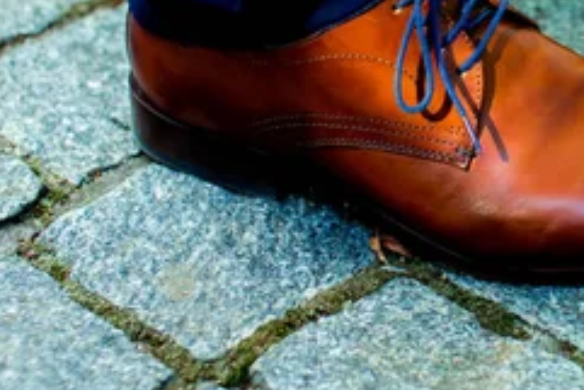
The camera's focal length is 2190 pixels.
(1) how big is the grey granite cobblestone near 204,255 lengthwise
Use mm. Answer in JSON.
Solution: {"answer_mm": 137}
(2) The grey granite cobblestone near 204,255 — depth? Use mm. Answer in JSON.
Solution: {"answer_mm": 914}
